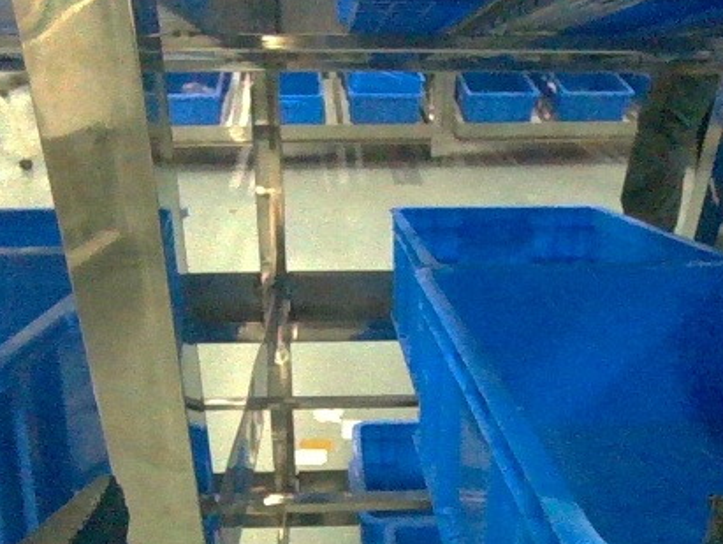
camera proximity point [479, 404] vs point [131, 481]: point [131, 481]
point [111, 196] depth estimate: 0.25 metres
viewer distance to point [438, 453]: 0.55 metres
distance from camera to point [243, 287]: 1.09 metres
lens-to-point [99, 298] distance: 0.27 metres
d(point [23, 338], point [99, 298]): 0.20 metres
